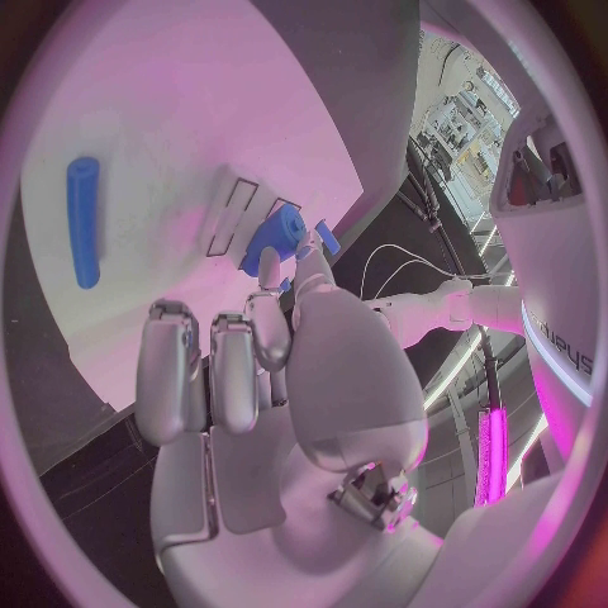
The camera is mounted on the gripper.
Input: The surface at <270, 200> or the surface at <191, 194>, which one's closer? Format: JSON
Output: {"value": "surface at <191, 194>"}
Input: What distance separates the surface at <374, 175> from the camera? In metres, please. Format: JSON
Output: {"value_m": 0.261}
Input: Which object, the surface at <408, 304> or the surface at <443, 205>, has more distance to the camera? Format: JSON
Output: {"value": "surface at <443, 205>"}
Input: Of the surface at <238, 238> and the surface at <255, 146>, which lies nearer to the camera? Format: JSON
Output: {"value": "surface at <255, 146>"}
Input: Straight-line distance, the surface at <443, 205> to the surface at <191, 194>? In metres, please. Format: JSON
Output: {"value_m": 1.462}
